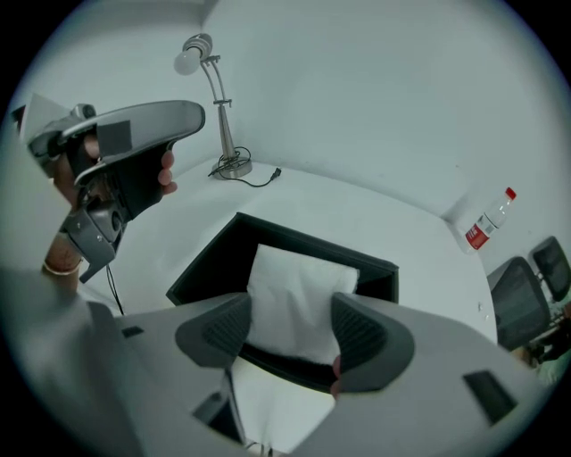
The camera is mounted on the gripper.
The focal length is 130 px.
The scene depth at the spot at column 397, row 201 is 0.350 m.
A string stretched from the spot at column 293, row 237 to the spot at column 330, row 191 would measure 0.284 m.
Compared with the spot at column 384, row 120, the spot at column 189, row 195 is farther from the lens by 0.121 m.
A straight line from the spot at column 189, row 195 to the spot at column 384, row 120 would be 0.622 m long.
Measured from the camera, the spot at column 379, row 135 is 0.290 m away.
The distance between the lens and the spot at column 277, row 221 is 0.296 m.
